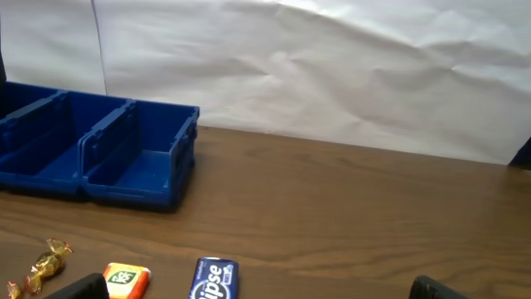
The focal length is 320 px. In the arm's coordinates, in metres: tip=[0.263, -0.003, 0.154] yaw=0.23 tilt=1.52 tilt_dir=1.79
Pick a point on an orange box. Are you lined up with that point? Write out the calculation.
Orange box: pixel (136, 279)
Spot straight below the gripper: below the picture
Error right in the picture ≈ -0.091 m
Error up in the picture ≈ 0.116 m
Picture right, in the arm's axes = (cos(yaw), sin(yaw)) = (cos(0.23), sin(0.23)) = (0.974, 0.228)
Picture up, in the arm's axes = (-sin(yaw), cos(yaw)) = (-0.228, 0.974)
Move = error right × picture right + error up × picture up = -0.091 × (0.974, 0.228) + 0.116 × (-0.228, 0.974) = (-0.115, 0.092) m
Target = tip + move = (0.263, -0.003) + (-0.115, 0.092) = (0.148, 0.089) m
Length of the move = √((-0.115)² + 0.092²) = 0.147 m
Lined up (within 0.02 m)? 0.147 ≥ 0.02, so no
